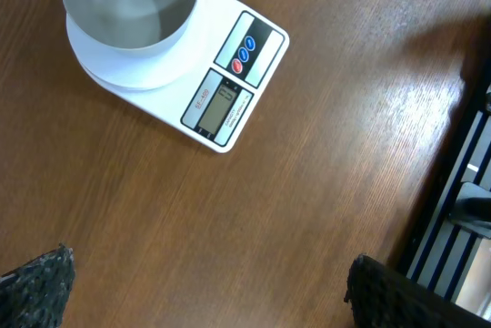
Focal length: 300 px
Input: Exercise: find the lateral displacement from the fingertips to the display. I need it in centimetres. Round it. Answer in JSON. Use signs: + is left.
Output: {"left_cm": -1}
Input: how far to strafe and how far to raise or lower to aim at the white scale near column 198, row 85
I need it in centimetres. Round it. Answer in JSON. Use signs: + is left and down.
Output: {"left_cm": 2, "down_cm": -1}
